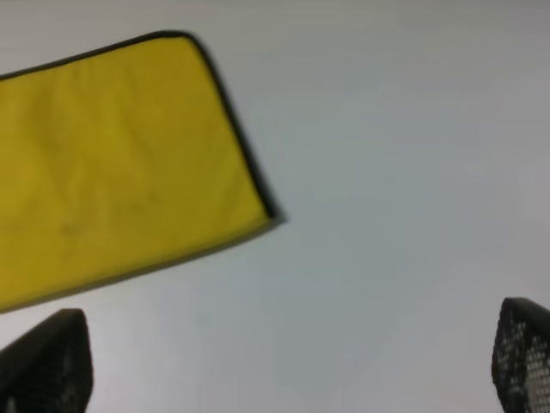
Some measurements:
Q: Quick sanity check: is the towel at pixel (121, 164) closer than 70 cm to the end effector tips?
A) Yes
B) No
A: A
